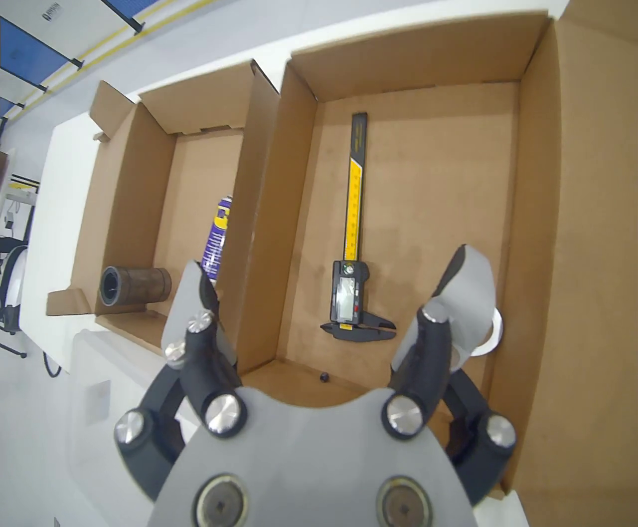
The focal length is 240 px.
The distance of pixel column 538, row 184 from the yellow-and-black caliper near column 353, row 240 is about 145 mm.
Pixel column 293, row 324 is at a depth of 261 mm.
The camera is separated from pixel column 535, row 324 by 140 mm.
